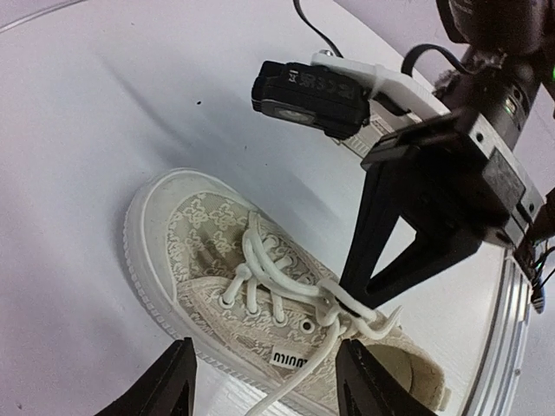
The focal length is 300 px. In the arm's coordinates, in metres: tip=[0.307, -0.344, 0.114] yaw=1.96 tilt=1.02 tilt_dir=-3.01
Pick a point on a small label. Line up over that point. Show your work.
Small label: pixel (284, 359)
Where the gripper would land: (225, 353)
Error right in the image ≈ 0.028 m
Error up in the image ≈ -0.003 m
Image right, in the arm's axes = (cos(yaw), sin(yaw)) = (cos(1.96), sin(1.96)) = (-0.379, 0.925)
Image up, in the arm's axes = (-sin(yaw), cos(yaw)) = (-0.925, -0.379)
Move = error right × image right + error up × image up = 0.028 × (-0.379, 0.925) + (-0.003) × (-0.925, -0.379) = (-0.008, 0.027) m
Target = tip + move = (0.307, -0.344) + (-0.008, 0.027) = (0.299, -0.317) m
Length of the move = √((-0.008)² + 0.027²) = 0.028 m
Already lined up (within 0.02 m)? 0.028 ≥ 0.02, so no
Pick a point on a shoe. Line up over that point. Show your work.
Shoe: pixel (222, 279)
Where the gripper would land: (225, 353)
Error right in the image ≈ -0.005 m
Error up in the image ≈ 0.040 m
Image right, in the arm's axes = (cos(yaw), sin(yaw)) = (cos(1.96), sin(1.96)) = (-0.379, 0.925)
Image up, in the arm's axes = (-sin(yaw), cos(yaw)) = (-0.925, -0.379)
Move = error right × image right + error up × image up = -0.005 × (-0.379, 0.925) + 0.040 × (-0.925, -0.379) = (-0.035, -0.020) m
Target = tip + move = (0.307, -0.344) + (-0.035, -0.020) = (0.272, -0.364) m
Length of the move = √((-0.035)² + (-0.020)²) = 0.040 m
Already lined up (within 0.02 m)? 0.040 ≥ 0.02, so no
